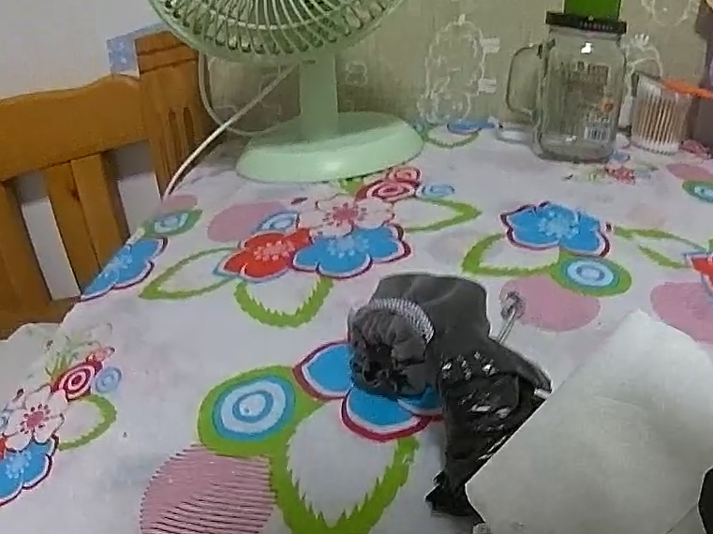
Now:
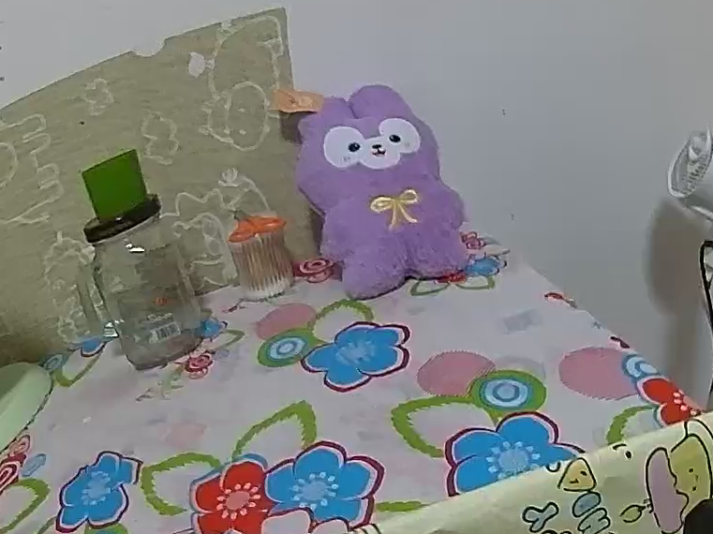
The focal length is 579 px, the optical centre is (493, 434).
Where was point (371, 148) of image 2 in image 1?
out of view
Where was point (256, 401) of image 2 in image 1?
[707, 218]
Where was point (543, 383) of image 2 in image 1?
out of view
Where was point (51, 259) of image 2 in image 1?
[444, 34]
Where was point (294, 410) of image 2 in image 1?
out of view
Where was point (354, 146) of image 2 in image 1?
out of view
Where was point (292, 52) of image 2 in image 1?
out of view
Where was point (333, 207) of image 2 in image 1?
out of view
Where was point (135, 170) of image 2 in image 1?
out of view
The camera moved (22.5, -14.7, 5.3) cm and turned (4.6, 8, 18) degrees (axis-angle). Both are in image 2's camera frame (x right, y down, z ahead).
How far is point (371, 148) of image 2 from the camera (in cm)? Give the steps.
In image 1: out of view, so can't triangulate
Depth by eye ≈ 46.8 cm
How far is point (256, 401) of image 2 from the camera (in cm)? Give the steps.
In image 1: (707, 218)
Lens distortion: too large to triangulate
Depth by eye ≈ 38.9 cm
